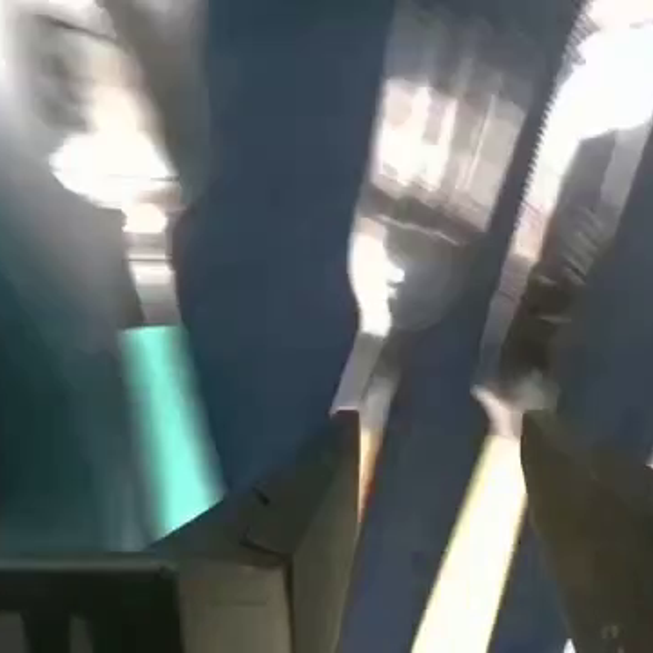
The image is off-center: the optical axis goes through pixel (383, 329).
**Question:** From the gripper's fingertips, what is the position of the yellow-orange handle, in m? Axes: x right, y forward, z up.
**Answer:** (0.011, 0.034, -0.034)

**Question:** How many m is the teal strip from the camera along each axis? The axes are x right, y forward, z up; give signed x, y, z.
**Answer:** (-0.055, 0.152, -0.025)

